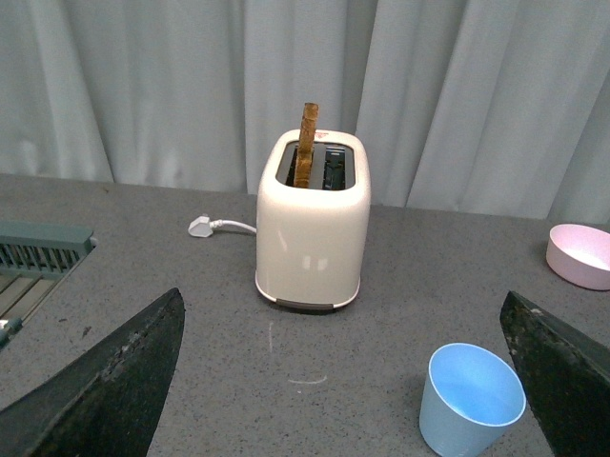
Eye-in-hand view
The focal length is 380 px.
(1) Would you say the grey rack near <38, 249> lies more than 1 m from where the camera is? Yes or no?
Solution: No
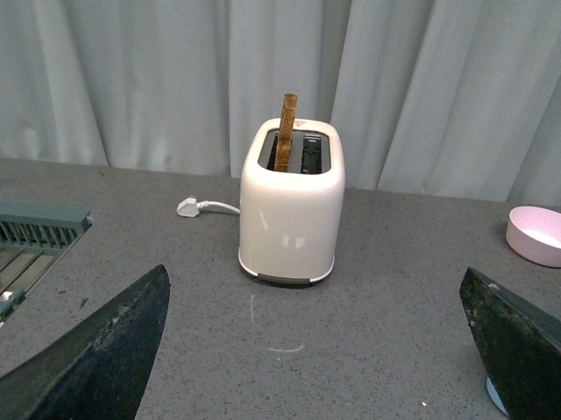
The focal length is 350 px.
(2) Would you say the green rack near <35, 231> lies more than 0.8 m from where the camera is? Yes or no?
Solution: No
